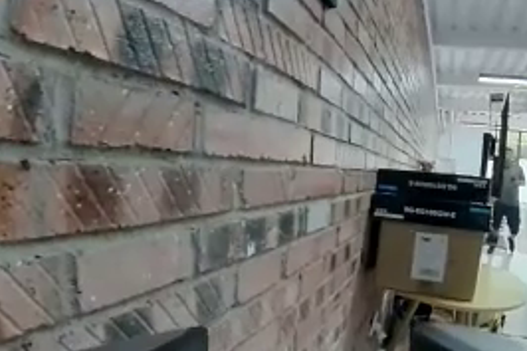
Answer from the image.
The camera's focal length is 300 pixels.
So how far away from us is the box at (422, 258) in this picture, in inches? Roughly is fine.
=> Its depth is about 34 inches.
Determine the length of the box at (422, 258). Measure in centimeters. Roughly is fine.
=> Looks like 32 centimeters.
